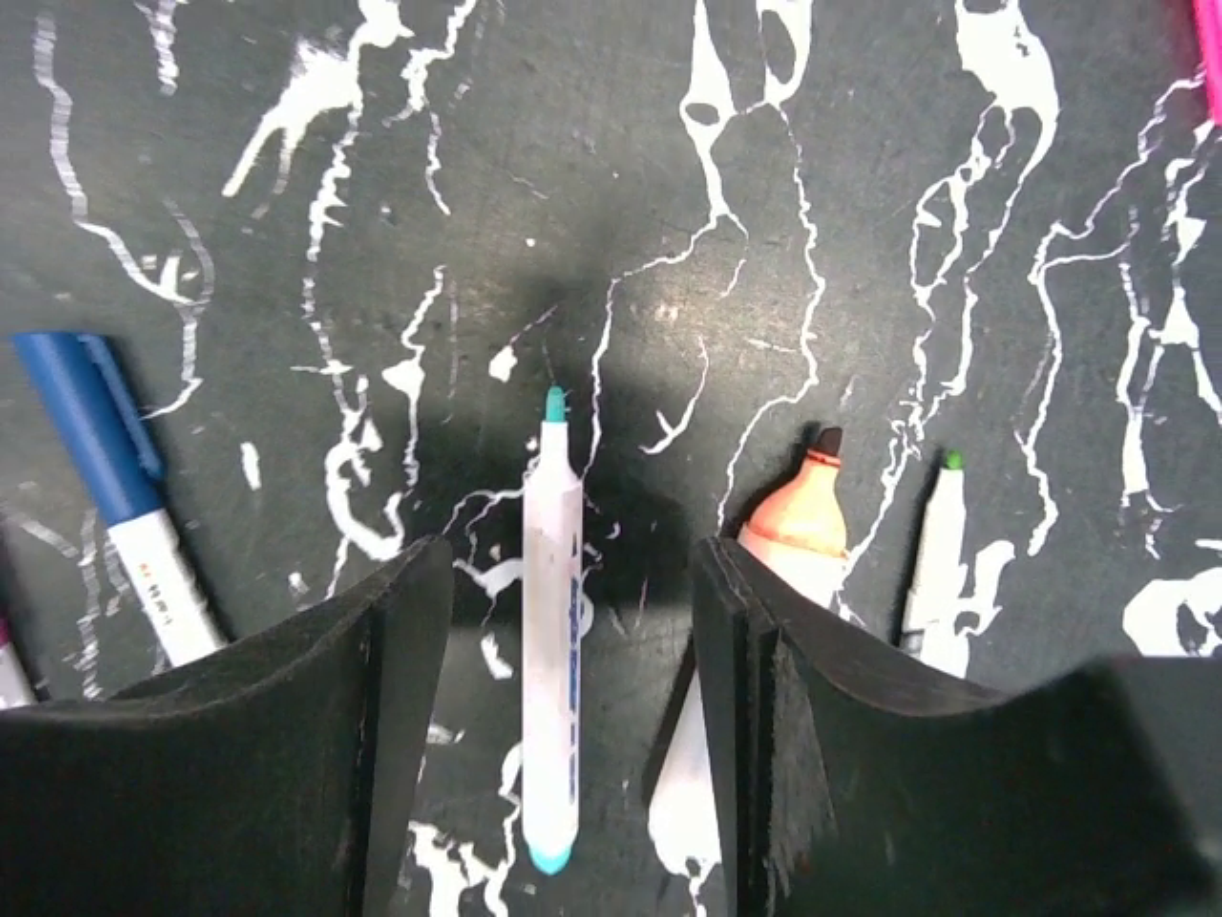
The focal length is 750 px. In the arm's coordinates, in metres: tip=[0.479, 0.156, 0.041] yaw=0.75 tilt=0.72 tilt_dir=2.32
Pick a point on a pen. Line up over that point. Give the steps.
Pen: at (73, 371)
Going straight down, the gripper lands at: (573, 535)
Error right in the picture ≈ -0.099 m
Error up in the picture ≈ 0.035 m
Picture right, in the arm's axes = (cos(yaw), sin(yaw)) = (cos(0.75), sin(0.75)) = (0.732, 0.682)
Picture up, in the arm's axes = (-sin(yaw), cos(yaw)) = (-0.682, 0.732)
Move = error right × picture right + error up × picture up = -0.099 × (0.732, 0.682) + 0.035 × (-0.682, 0.732) = (-0.096, -0.042) m
Target = tip + move = (0.479, 0.156) + (-0.096, -0.042) = (0.383, 0.114) m
Length of the move = √((-0.096)² + (-0.042)²) = 0.105 m
Lined up before the move (within 0.02 m)? 0.105 ≥ 0.02, so no
